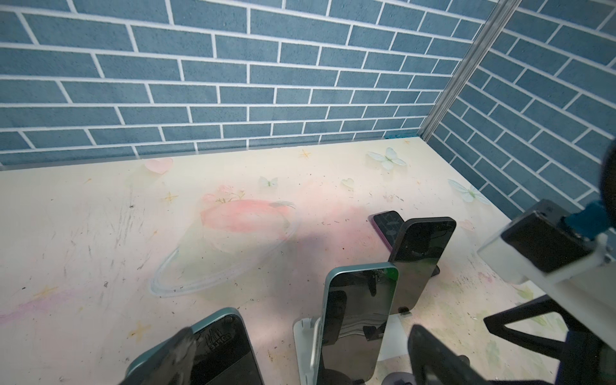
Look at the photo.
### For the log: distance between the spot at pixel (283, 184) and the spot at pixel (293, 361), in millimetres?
320 millimetres

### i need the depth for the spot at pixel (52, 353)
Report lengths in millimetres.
253 millimetres

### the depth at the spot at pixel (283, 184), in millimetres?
494 millimetres

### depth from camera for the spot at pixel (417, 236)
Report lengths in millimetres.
238 millimetres

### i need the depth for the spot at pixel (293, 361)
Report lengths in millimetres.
289 millimetres

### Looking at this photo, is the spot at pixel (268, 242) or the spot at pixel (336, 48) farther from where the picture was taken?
the spot at pixel (336, 48)

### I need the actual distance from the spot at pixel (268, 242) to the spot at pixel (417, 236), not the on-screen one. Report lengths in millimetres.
245 millimetres

